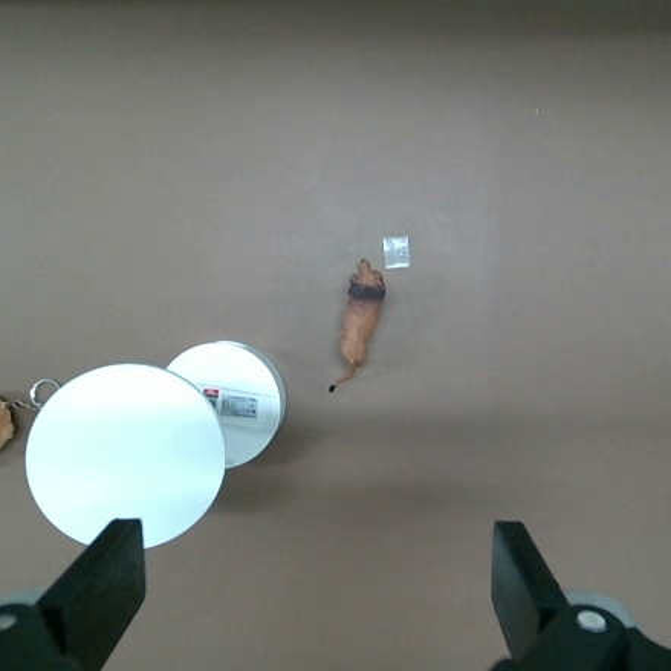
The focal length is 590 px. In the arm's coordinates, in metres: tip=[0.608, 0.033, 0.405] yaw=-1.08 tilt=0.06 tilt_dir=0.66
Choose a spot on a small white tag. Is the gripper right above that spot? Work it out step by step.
Small white tag: at (398, 251)
Spot straight below the gripper: (352, 363)
Offset right in the image ≈ 0.047 m
Offset up in the image ≈ 0.107 m
Image right, in the arm's axes = (cos(yaw), sin(yaw)) = (cos(-1.08), sin(-1.08)) = (0.471, -0.882)
Image up, in the arm's axes = (-sin(yaw), cos(yaw)) = (0.882, 0.471)
Move = offset right * image right + offset up * image up = 0.047 * (0.471, -0.882) + 0.107 * (0.882, 0.471) = (0.117, 0.009) m
New position = tip + move = (0.608, 0.033) + (0.117, 0.009) = (0.725, 0.042) m
Length of the move = sqrt(0.117^2 + 0.009^2) = 0.117 m
Lined up (within 0.02 m)? 0.117 >= 0.02, so no
